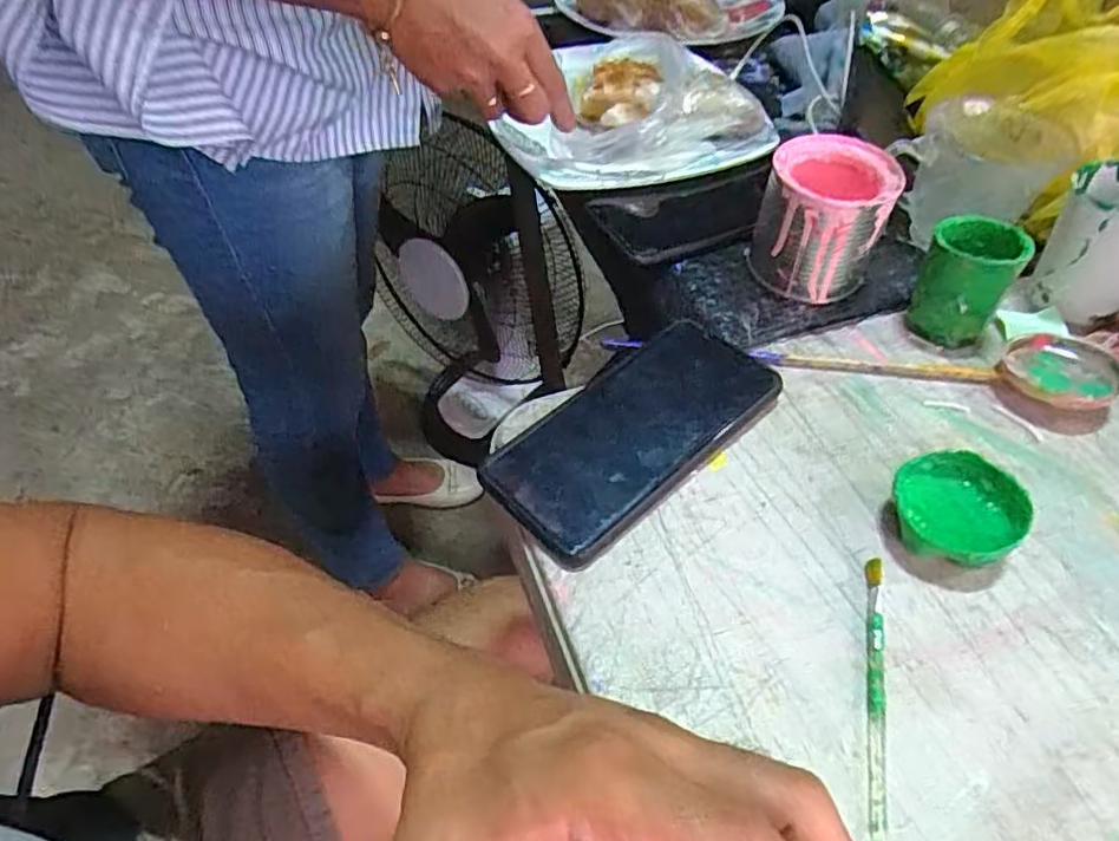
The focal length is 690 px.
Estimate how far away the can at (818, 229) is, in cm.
42.2
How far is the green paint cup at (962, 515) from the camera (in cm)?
32.2
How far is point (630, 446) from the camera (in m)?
0.360
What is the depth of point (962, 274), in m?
0.381
